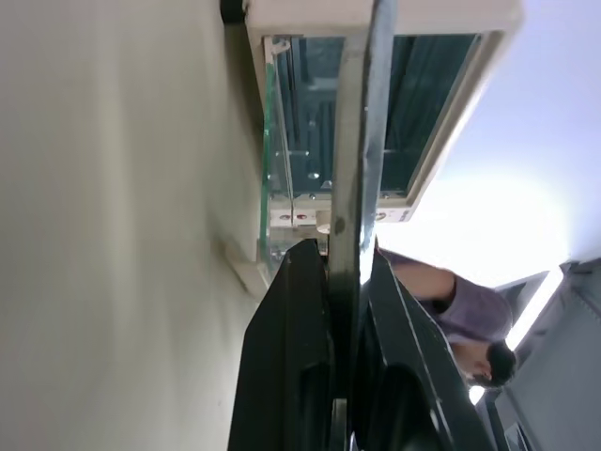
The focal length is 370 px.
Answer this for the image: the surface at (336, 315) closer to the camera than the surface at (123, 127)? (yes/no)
yes
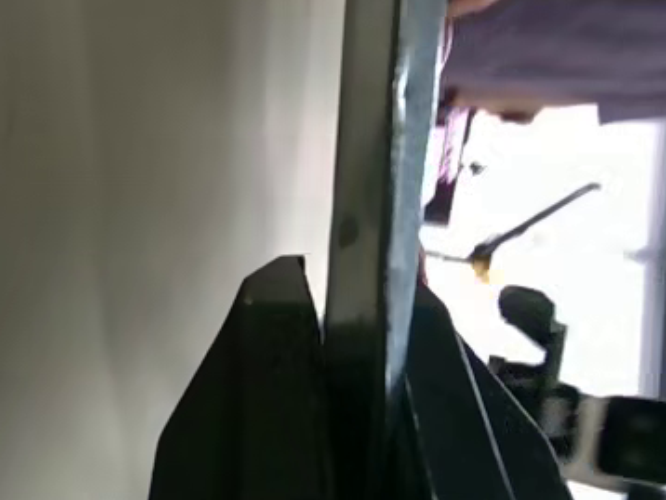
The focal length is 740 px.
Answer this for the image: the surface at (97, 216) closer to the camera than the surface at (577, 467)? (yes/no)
yes
